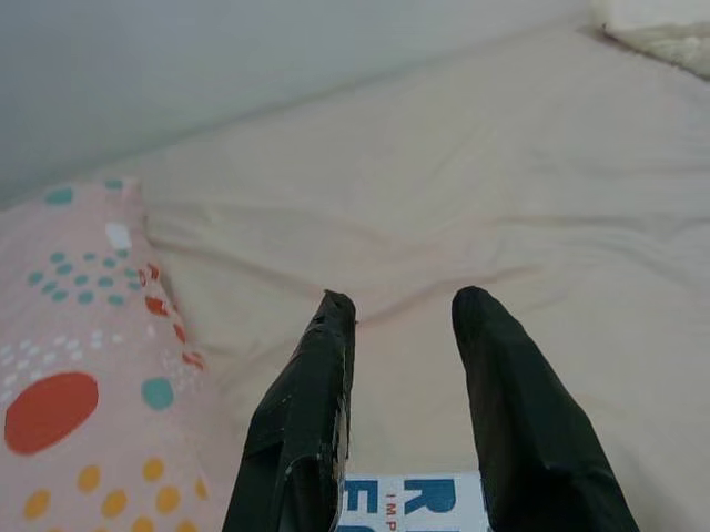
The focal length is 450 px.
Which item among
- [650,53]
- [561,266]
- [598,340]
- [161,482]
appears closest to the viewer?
[161,482]

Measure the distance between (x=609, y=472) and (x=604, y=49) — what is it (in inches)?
36.81

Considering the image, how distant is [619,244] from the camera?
499 mm

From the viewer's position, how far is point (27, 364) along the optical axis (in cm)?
33.3

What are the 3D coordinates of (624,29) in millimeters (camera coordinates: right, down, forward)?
(458, -420, 780)

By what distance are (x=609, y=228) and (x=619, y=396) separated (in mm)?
212

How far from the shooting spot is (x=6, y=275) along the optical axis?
1.364 feet

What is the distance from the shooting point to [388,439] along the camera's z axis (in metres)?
0.396

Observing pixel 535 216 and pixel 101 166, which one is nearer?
pixel 535 216

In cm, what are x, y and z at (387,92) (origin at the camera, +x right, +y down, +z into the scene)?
(5.1, -32.9, 83.4)

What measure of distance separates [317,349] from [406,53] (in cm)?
89.8

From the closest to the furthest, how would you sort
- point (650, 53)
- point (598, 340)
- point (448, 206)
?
point (598, 340), point (448, 206), point (650, 53)

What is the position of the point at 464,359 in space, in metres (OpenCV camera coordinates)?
(0.023, 0.020, 0.100)

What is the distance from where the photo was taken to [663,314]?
432 millimetres

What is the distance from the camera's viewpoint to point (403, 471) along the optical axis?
1.231ft

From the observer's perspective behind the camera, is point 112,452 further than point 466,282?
No

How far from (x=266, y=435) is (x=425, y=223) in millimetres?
520

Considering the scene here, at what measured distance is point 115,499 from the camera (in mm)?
268

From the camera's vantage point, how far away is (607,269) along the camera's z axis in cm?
47.8

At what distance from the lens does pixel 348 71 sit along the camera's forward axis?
85.6 centimetres

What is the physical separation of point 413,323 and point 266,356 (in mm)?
157

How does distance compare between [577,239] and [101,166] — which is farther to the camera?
[101,166]

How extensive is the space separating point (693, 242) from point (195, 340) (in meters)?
0.551
